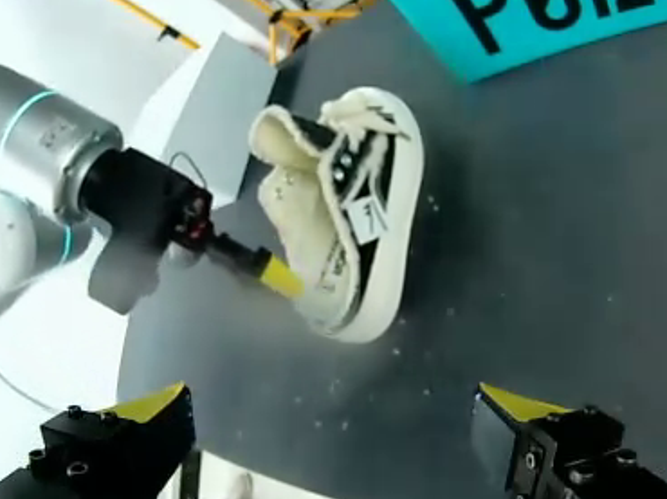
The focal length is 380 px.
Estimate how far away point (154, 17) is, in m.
1.236
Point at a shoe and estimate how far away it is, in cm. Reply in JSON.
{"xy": [341, 204], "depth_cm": 29.3}
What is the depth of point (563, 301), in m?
0.226
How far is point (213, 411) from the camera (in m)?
0.442
